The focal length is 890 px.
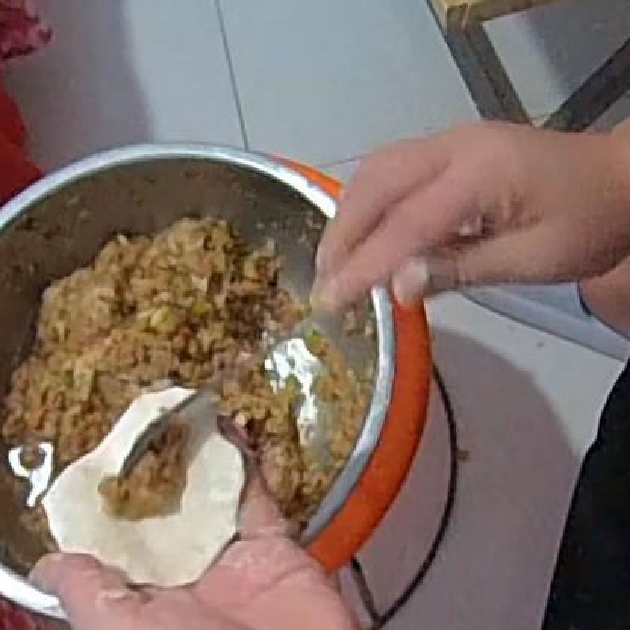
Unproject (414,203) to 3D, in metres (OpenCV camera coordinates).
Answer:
(0.035, -0.039, 0.309)

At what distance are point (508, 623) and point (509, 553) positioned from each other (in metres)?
0.052

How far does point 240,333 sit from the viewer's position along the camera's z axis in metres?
0.514

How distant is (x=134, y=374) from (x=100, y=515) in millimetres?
136

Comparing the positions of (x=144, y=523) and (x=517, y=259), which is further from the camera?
(x=144, y=523)

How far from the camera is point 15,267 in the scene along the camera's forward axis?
19.90 inches

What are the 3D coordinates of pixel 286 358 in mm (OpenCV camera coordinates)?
(-15, 23, 525)

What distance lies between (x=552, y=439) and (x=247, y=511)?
0.501 meters

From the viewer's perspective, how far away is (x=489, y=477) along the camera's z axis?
2.597 feet

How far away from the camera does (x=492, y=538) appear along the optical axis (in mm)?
786

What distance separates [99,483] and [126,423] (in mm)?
27

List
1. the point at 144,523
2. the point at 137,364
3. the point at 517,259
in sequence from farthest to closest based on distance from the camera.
the point at 137,364, the point at 144,523, the point at 517,259

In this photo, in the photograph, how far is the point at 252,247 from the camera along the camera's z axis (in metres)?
0.526

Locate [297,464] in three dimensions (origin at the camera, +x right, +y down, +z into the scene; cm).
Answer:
(-0.7, 7.4, 48.4)

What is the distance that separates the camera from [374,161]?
12.62 inches

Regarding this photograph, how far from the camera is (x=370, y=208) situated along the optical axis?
0.315 m

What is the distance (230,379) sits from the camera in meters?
0.503

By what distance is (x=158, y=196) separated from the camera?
0.518m

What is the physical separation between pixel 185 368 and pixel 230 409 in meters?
0.032

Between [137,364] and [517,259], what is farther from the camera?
[137,364]

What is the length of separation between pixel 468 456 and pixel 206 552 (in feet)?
1.561

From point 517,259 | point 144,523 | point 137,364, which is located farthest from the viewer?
point 137,364
